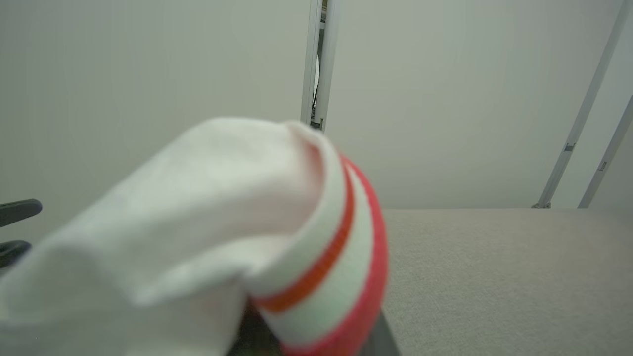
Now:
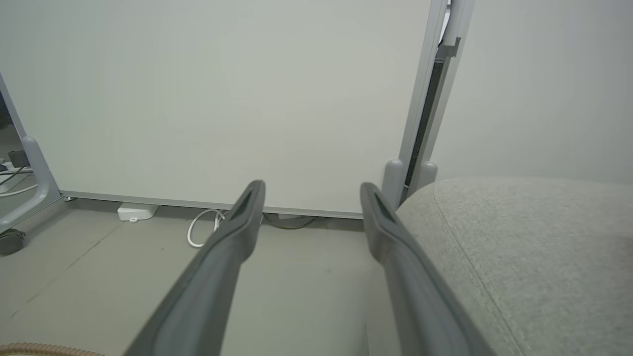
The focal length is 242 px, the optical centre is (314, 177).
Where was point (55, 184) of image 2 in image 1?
out of view
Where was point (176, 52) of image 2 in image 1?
[110, 128]
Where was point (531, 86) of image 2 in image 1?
[372, 145]
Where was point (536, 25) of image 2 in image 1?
[368, 111]
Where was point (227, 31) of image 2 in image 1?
[155, 114]
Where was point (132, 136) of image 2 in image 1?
[62, 195]
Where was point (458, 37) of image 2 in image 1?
[322, 119]
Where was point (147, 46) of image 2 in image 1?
[82, 123]
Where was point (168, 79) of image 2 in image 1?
[102, 148]
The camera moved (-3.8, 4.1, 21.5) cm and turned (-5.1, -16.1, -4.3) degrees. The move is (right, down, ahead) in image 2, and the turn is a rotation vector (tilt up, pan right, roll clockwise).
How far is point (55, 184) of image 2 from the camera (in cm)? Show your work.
Same point in image 1: out of view, so can't triangulate
Depth ≈ 66.5 cm
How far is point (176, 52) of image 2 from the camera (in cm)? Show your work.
Same point in image 1: (110, 128)
Lens distortion: small
Corrected for the turn = (110, 128) rotated by (5.1, 16.1, 4.3) degrees = (207, 104)
Parallax in y = 104 − 52 = 52 px
Pixels from centre = 104 − 177 = -73 px
Depth = (focal length × move down − pixels from centre × move ahead) / parallax = (242 × 4.1 − (-73) × 21.5) / 52 = (992.2 − (-1569.5)) / 52 = 2561.7 / 52 = 49.3 cm
